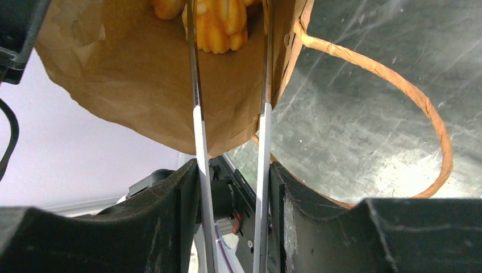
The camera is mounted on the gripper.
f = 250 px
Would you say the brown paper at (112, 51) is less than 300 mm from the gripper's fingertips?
yes
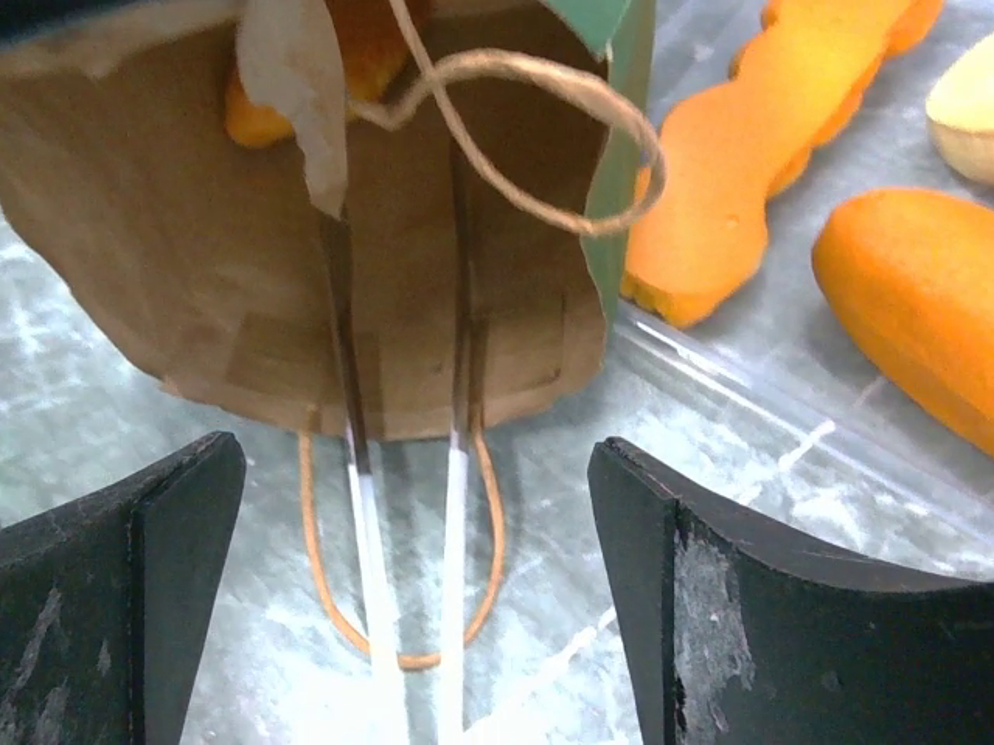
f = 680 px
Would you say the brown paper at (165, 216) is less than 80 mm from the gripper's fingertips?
no
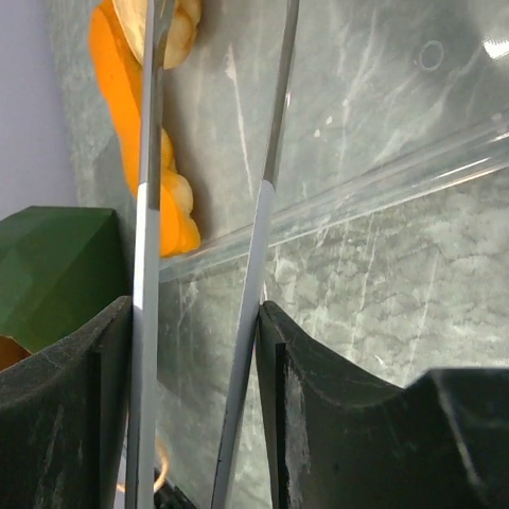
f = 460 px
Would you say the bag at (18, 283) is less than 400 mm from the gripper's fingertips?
yes
